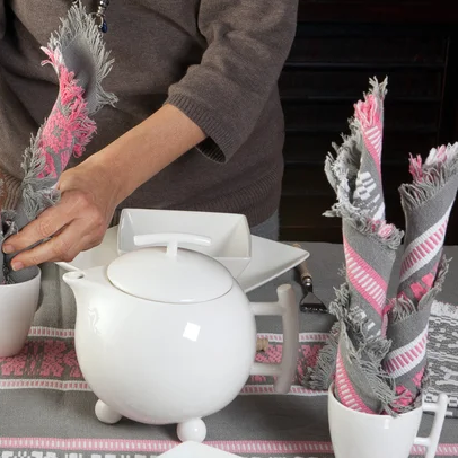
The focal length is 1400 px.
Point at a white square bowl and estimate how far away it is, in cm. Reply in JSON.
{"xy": [194, 223], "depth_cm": 170.8}
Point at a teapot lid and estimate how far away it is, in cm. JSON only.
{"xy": [170, 271], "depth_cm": 140.9}
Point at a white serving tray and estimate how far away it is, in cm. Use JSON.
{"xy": [248, 280], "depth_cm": 171.0}
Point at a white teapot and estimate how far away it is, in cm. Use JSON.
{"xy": [172, 335], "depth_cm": 136.6}
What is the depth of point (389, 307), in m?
1.400
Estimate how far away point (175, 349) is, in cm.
136.7
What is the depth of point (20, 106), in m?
2.046
